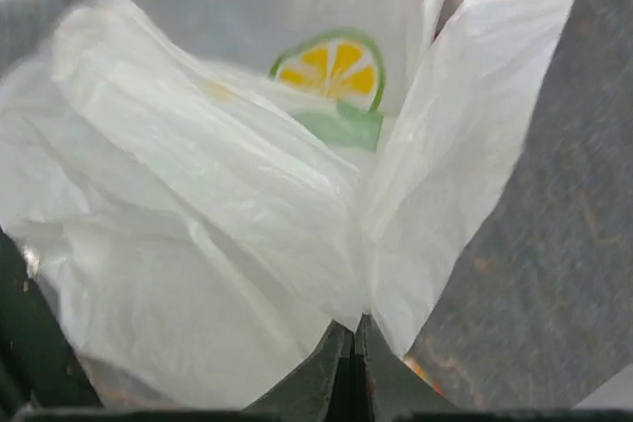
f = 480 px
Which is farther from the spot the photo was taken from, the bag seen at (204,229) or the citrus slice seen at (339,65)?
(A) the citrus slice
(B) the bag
A
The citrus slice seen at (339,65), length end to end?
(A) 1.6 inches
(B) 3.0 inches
B
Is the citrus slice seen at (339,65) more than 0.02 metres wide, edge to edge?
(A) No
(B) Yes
B
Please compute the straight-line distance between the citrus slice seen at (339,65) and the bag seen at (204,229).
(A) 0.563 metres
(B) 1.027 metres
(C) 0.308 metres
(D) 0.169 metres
D
